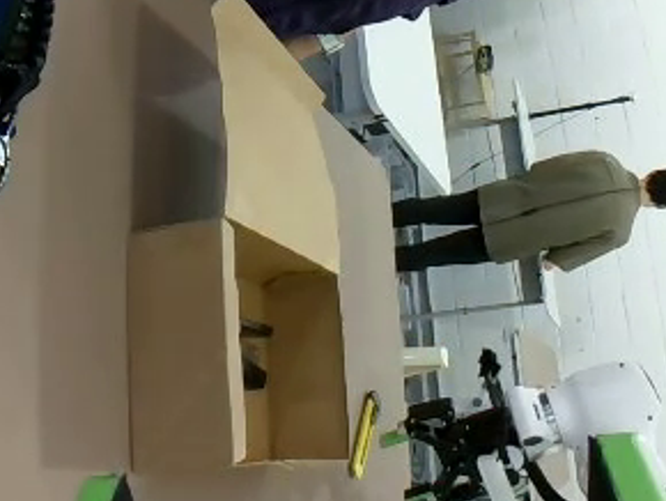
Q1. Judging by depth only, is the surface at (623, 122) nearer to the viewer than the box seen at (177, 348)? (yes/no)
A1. no

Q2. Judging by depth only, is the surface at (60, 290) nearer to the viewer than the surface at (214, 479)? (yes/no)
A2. yes

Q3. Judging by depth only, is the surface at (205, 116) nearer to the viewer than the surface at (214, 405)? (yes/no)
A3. no

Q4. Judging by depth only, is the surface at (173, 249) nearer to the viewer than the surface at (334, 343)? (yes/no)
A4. yes

